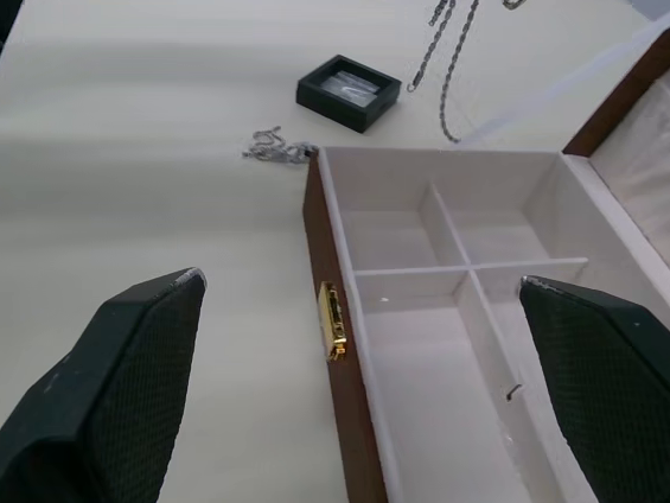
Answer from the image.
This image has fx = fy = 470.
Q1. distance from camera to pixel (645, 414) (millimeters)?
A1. Around 66 mm.

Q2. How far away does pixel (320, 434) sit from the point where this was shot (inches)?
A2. Around 8.7 in.

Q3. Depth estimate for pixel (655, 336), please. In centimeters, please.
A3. Around 7.1 cm.

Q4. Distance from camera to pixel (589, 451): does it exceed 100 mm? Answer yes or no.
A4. No.

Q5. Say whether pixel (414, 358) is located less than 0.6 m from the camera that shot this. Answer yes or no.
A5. Yes.

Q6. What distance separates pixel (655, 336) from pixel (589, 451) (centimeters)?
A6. Around 2.3 cm.

